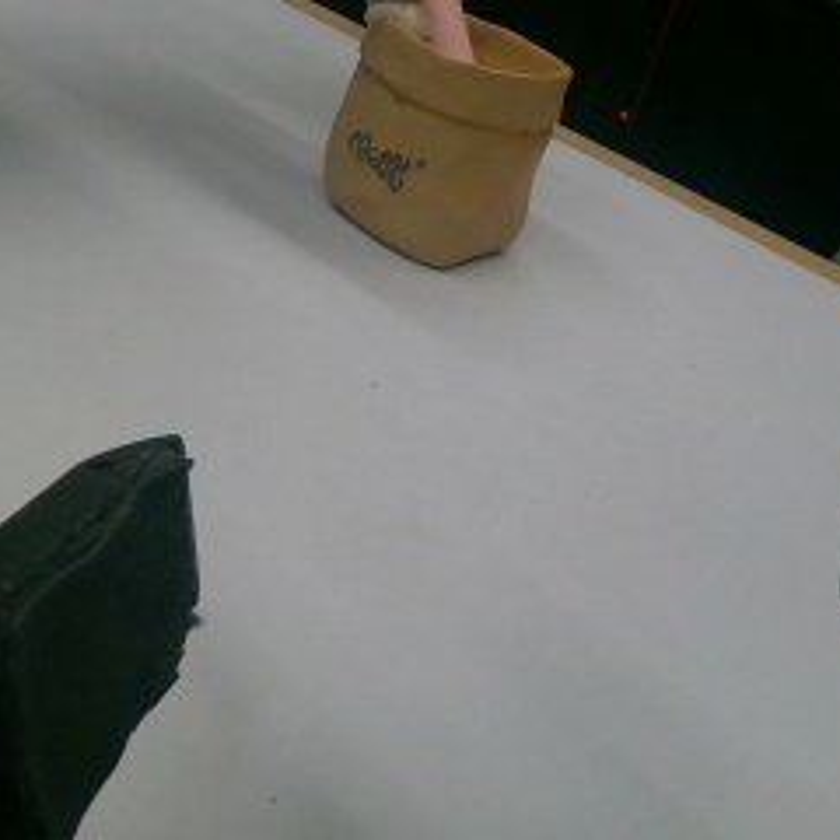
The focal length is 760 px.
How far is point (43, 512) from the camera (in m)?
0.074
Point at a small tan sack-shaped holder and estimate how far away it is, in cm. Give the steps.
Position in the image: (439, 134)
Opposite edges: (344, 105), (533, 168)
Span in pixels = sqrt((533 - 344)**2 + (168 - 105)**2) = 199 px
True span ~ 7.6 cm
Depth = focal length * true span / span in pixels = 760 * 7.6 / 199 = 29.0 cm
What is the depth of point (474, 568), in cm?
18.5
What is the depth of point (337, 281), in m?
0.273
